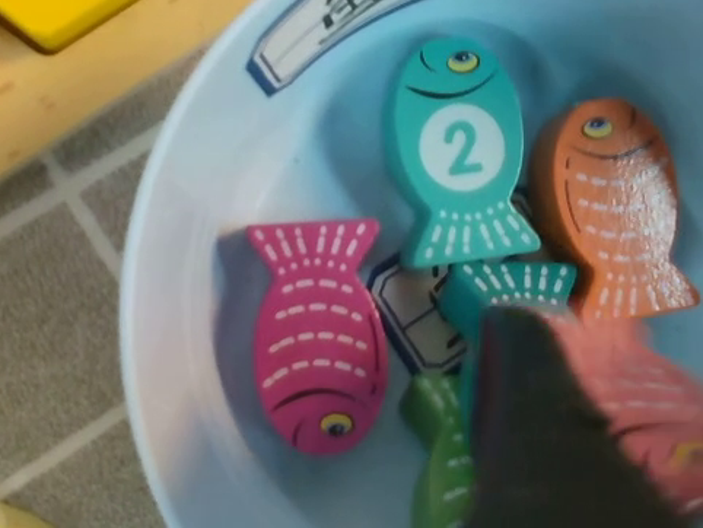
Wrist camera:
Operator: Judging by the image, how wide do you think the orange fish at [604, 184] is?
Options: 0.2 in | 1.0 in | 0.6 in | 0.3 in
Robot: 1.0 in
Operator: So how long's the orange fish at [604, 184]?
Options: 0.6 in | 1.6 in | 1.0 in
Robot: 1.6 in
